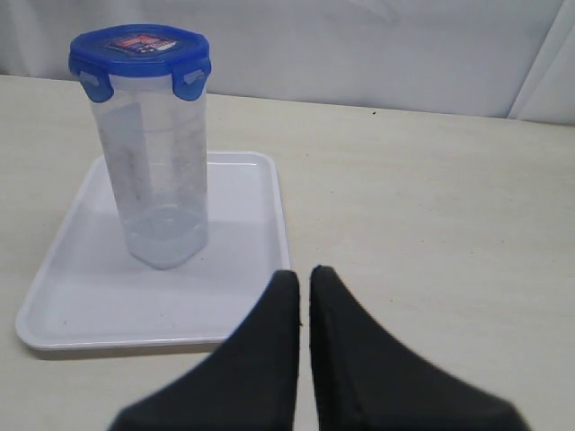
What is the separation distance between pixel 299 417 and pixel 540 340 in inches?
7.92

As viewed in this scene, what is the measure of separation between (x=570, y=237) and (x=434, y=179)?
0.498 feet

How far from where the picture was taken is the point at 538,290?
0.394m

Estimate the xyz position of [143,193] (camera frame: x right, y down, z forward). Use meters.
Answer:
(-0.108, -0.004, 0.334)

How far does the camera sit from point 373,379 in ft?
0.209

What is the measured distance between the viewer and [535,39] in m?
0.635

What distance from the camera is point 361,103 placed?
2.330 ft

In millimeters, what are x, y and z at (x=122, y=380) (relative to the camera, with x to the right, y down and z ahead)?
(-109, 121, 297)

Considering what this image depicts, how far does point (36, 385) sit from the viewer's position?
290 millimetres

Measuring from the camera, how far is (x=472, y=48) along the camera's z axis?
2.123 feet

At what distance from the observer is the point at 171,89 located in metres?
0.283

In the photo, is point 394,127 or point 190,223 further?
point 394,127

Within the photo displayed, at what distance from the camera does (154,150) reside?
30.9 cm

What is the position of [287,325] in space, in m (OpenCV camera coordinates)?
(0.000, 0.024, 0.085)

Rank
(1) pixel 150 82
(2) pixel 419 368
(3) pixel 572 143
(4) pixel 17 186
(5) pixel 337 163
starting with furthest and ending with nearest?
(3) pixel 572 143 > (5) pixel 337 163 > (4) pixel 17 186 > (1) pixel 150 82 > (2) pixel 419 368

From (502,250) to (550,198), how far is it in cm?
13.8

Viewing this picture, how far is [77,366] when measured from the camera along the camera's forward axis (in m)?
0.303

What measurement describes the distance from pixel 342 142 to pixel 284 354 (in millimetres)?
544

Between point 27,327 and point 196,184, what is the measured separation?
0.157 metres

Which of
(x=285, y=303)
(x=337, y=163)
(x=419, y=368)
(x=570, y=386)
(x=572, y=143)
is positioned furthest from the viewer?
(x=572, y=143)

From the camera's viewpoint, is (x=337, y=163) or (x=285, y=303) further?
(x=337, y=163)

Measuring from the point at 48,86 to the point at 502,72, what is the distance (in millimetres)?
689

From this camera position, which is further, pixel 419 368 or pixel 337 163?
pixel 337 163
